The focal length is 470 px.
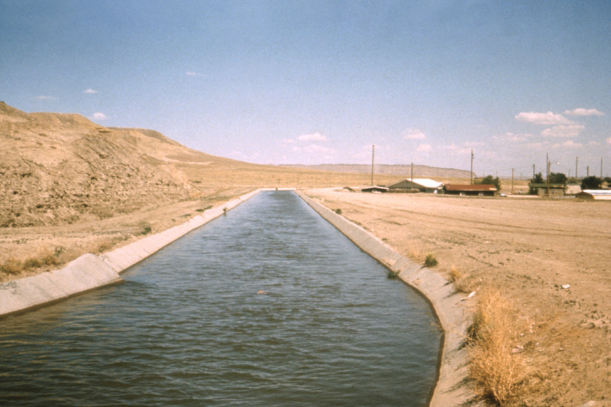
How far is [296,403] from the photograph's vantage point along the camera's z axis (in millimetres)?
7082

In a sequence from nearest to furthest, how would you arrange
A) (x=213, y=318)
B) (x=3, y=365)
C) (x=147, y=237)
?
1. (x=3, y=365)
2. (x=213, y=318)
3. (x=147, y=237)

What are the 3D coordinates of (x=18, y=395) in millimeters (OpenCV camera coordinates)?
(-4486, 3014, 7301)

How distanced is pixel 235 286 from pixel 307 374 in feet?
22.6

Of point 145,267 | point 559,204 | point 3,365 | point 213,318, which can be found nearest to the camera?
point 3,365

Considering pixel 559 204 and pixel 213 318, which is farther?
pixel 559 204

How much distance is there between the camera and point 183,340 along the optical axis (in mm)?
9836

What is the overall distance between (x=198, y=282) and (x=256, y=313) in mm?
4277

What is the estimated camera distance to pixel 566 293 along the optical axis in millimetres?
10562

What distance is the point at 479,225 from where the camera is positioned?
3200 centimetres

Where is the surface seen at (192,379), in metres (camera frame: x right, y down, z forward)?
(-1.90, 2.98, 7.88)

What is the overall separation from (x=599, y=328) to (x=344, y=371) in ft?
14.2

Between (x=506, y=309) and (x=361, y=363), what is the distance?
327 cm

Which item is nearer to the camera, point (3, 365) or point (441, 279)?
point (3, 365)

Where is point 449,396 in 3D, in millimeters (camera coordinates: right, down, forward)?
(2188, 2940, 7098)

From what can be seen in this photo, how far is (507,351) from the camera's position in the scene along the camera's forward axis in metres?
7.05

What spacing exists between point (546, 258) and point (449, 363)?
9.67 m

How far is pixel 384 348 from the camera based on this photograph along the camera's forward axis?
9602 mm

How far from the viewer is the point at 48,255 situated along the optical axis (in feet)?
47.9

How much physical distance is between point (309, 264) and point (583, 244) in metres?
12.3

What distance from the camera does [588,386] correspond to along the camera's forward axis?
5.86 meters

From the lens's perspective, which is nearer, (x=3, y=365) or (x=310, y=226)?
(x=3, y=365)

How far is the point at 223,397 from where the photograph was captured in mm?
7258
